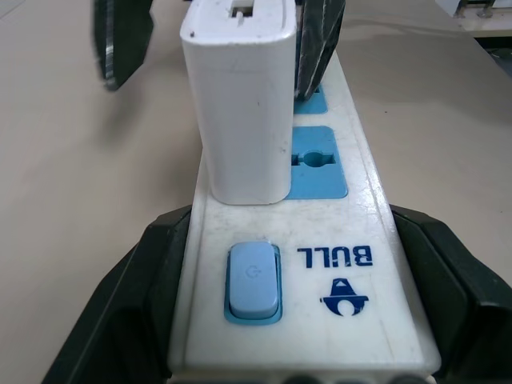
What's the z-distance of the white charger @ (238, 42) from the camera?
5.9 cm

Width of the blue switch @ (253, 267) please.
1.1 cm

How much length does the blue switch @ (253, 267) have?
1.8 cm

Using depth, how far is the white charger @ (238, 42) from the blue switch @ (253, 267)?
4.8 cm

